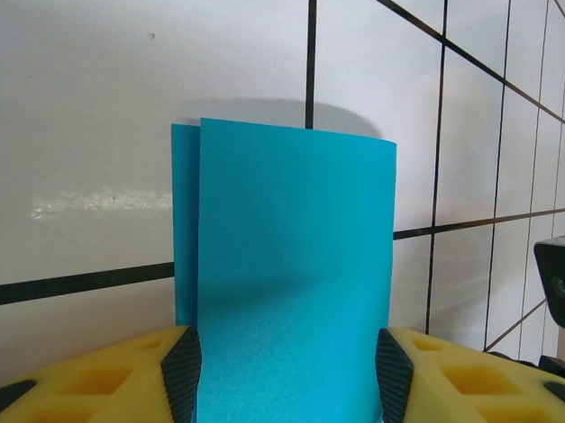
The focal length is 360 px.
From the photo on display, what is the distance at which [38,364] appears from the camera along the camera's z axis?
0.074 m

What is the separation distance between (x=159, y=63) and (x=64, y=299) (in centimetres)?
5.9

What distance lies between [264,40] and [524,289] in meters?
0.348

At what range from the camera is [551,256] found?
16.1 cm

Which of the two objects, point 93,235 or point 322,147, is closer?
point 93,235

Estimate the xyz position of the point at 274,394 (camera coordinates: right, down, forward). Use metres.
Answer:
(-0.003, 0.058, 0.112)

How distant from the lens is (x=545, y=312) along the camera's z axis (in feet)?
1.313

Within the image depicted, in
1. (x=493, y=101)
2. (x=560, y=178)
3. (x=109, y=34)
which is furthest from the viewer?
(x=560, y=178)

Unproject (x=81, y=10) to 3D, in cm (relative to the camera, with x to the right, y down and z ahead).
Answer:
(-4.2, -4.2, 7.5)

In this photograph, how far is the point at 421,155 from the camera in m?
0.178

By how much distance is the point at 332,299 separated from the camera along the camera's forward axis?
12.4 cm

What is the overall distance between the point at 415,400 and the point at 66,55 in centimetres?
9.9

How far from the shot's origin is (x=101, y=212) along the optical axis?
0.263 feet

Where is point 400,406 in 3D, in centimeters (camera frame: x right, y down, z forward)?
(2.6, 4.2, 7.7)

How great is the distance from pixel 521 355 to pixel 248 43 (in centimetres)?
39.0

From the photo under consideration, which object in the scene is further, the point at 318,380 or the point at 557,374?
the point at 557,374

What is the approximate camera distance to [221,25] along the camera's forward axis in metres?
0.097

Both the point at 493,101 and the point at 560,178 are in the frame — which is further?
the point at 560,178

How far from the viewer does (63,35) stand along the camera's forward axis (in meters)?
0.073

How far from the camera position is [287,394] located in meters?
0.116

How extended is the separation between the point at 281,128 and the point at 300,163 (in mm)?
12

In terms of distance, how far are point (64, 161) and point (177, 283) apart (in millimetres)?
40

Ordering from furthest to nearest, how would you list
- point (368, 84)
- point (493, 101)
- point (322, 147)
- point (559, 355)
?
point (559, 355), point (493, 101), point (368, 84), point (322, 147)
